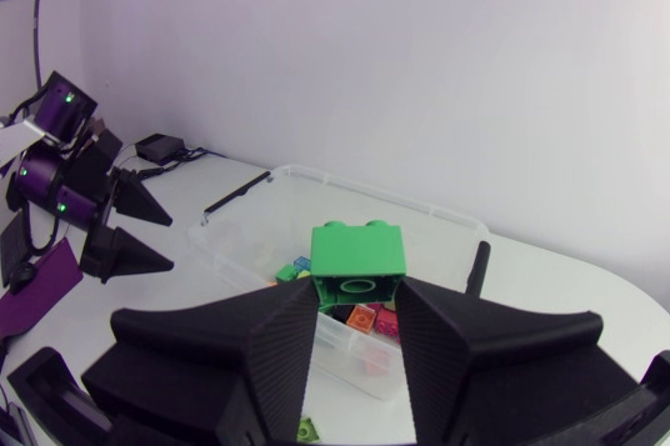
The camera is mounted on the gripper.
Prompt: Planning a pinch grasp on the square green plastic duplo brick @ (356, 251): how wide is it?
A) 0.086 m
B) 0.030 m
C) 0.050 m
Response: B)

Prompt: I want to know how far the square green plastic duplo brick @ (356, 251) is from the camera.
A) 0.178 m
B) 0.091 m
Response: B)

